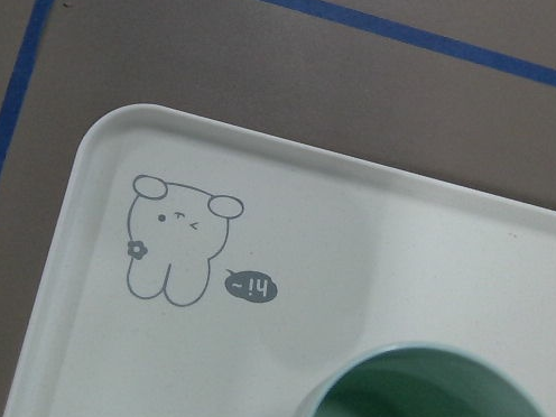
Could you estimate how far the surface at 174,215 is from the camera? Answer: roughly 27.3 cm
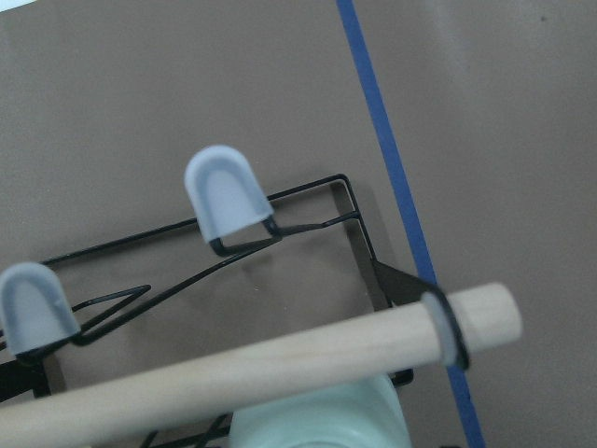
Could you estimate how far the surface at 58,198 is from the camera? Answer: roughly 29.6 cm
